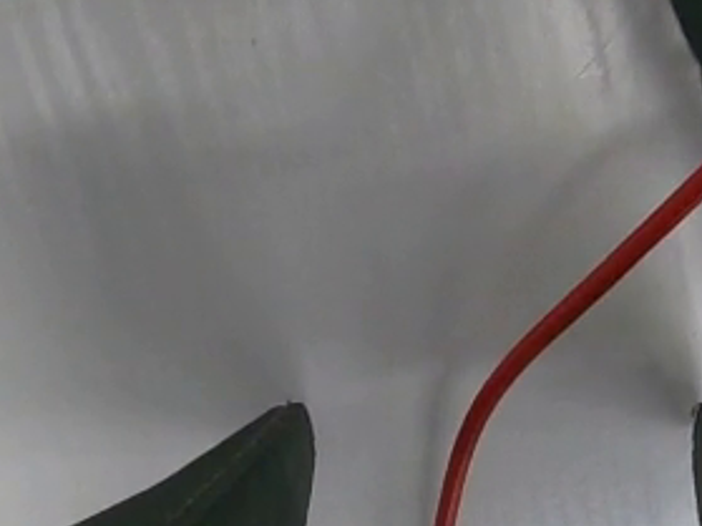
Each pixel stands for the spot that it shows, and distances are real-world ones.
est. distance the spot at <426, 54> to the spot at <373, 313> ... 3.9 cm
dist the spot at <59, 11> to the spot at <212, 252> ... 3.8 cm
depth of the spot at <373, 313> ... 14.9 cm
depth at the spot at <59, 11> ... 14.2 cm
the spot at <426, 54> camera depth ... 13.8 cm
